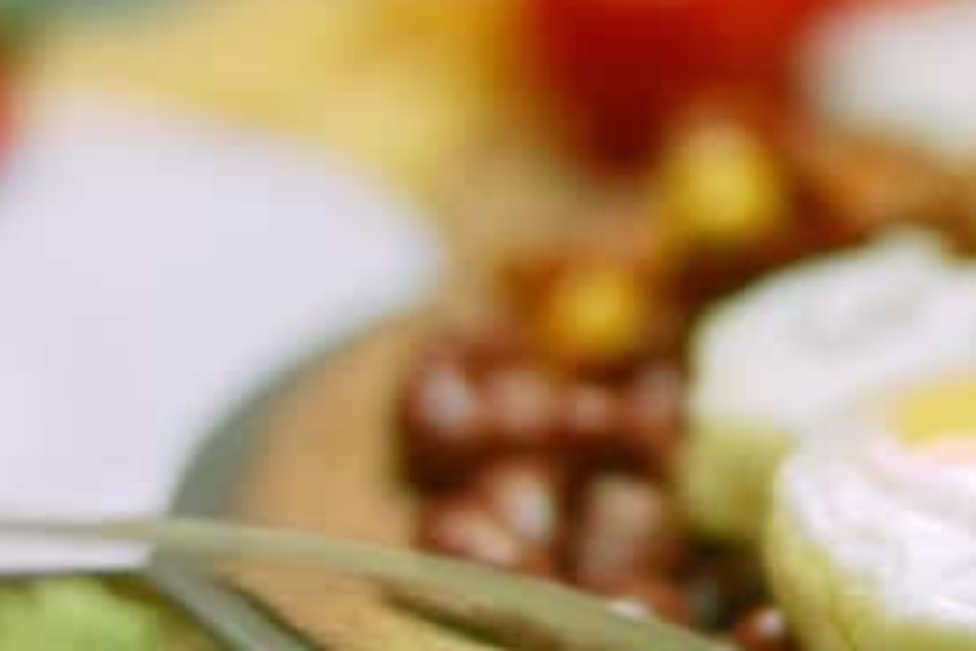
**Which is the more distant of the spot at x=442, y=621 and the spot at x=645, y=43? Answer in a sentence.**
Between the spot at x=442, y=621 and the spot at x=645, y=43, the object deeper in the scene is the spot at x=645, y=43.

**For this image, determine the depth of the corn kernel seen at x=722, y=190. Answer in a sentence.**
The camera sees the corn kernel seen at x=722, y=190 at a depth of 34.9 cm.

**Tell me how far into the scene the red tomato seen at x=648, y=12 sits, measured from the camera. Answer in a sentence.**
From the viewpoint of this photo, the red tomato seen at x=648, y=12 is 56.6 cm away.

**What distance is there between the corn kernel seen at x=722, y=190 and the red tomato seen at x=648, y=12? Answer in a sentence.**
distance from the corn kernel seen at x=722, y=190 to the red tomato seen at x=648, y=12 is roughly 22.3 cm

